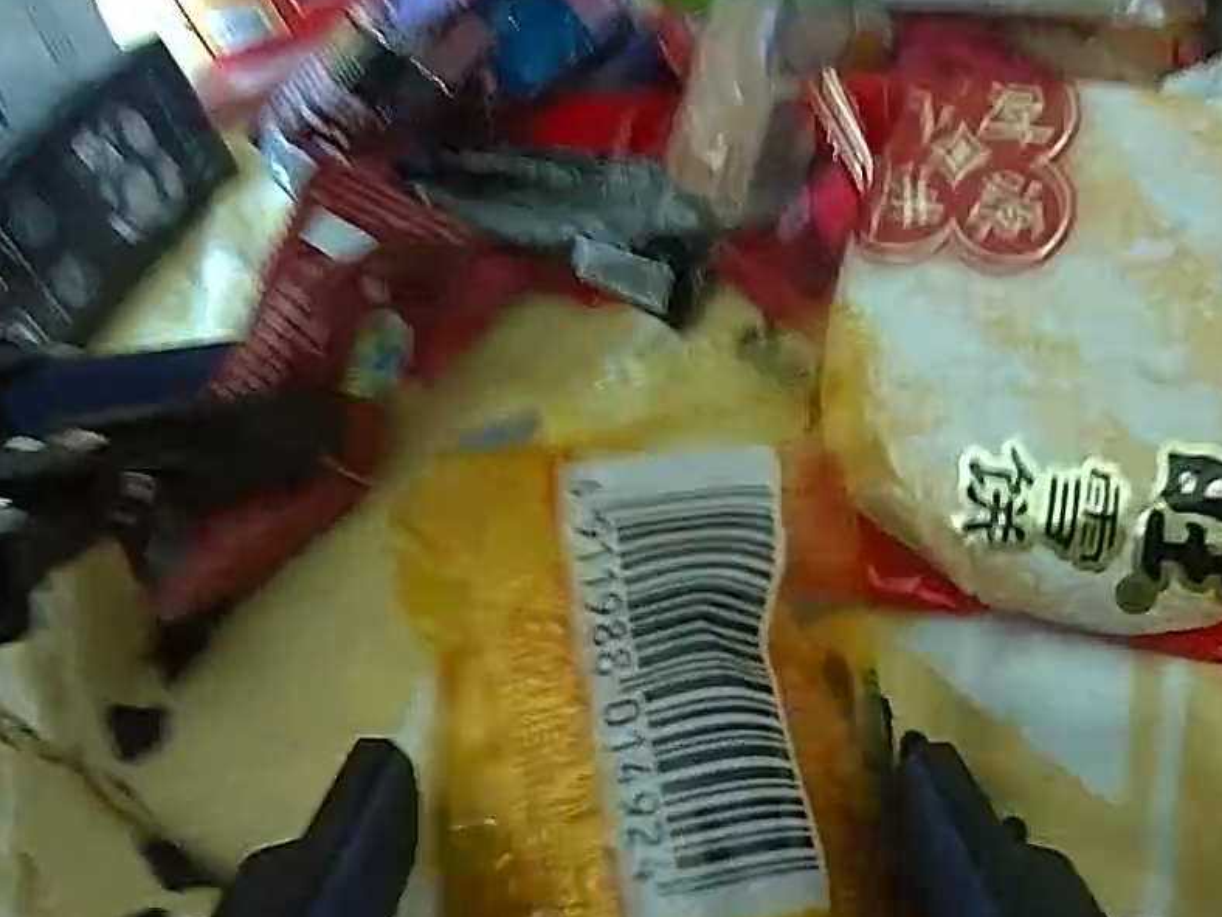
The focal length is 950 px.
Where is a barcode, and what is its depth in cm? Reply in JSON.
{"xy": [678, 553], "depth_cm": 10.6}
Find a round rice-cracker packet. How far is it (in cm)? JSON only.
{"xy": [1135, 356], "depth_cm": 10.8}
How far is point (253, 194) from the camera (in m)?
0.306
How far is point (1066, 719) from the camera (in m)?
0.111
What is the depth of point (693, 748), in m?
0.100
